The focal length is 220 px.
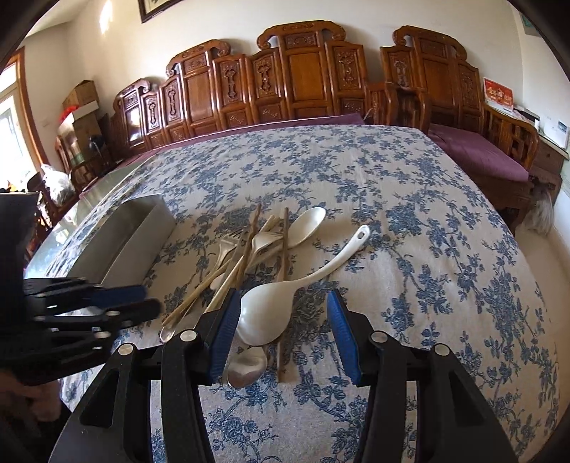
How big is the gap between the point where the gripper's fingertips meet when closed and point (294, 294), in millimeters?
79

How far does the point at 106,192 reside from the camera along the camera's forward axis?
578 millimetres

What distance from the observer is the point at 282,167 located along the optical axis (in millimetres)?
407

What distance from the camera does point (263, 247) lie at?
23.1 cm

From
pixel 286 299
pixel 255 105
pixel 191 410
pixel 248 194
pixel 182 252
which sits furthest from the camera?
pixel 255 105

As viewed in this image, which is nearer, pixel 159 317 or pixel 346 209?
pixel 159 317

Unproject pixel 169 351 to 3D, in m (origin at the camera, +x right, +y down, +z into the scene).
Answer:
(-0.042, 0.041, 0.066)

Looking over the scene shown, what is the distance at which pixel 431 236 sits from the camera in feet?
0.740

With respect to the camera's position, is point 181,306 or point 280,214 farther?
point 280,214

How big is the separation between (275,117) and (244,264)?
1.209 metres

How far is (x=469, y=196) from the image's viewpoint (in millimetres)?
269

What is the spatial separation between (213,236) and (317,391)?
229 mm

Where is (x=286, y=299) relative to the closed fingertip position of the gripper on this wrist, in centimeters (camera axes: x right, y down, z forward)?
(0.2, 1.3, 5.1)

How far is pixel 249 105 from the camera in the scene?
1147 millimetres

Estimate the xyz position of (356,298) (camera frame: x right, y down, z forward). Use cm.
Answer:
(6.8, 5.4, 19.0)

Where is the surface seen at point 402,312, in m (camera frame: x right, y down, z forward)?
(0.107, 0.065, 0.169)

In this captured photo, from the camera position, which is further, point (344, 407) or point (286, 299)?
point (286, 299)

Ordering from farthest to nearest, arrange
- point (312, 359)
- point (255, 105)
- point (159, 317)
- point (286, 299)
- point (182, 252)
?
point (255, 105), point (182, 252), point (159, 317), point (286, 299), point (312, 359)

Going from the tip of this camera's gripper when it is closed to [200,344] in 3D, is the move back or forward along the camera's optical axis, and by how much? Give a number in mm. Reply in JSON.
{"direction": "back", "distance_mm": 55}

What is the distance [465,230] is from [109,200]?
0.837m

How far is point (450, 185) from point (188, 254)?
0.437 m

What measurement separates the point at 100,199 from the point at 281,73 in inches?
44.67

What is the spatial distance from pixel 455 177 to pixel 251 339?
0.437m

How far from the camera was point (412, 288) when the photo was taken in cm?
18.4

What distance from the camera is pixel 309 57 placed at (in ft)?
3.038

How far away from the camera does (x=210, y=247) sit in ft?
0.898

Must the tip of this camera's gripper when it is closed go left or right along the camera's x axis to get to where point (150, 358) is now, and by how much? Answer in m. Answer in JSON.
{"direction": "left", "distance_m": 0.054}
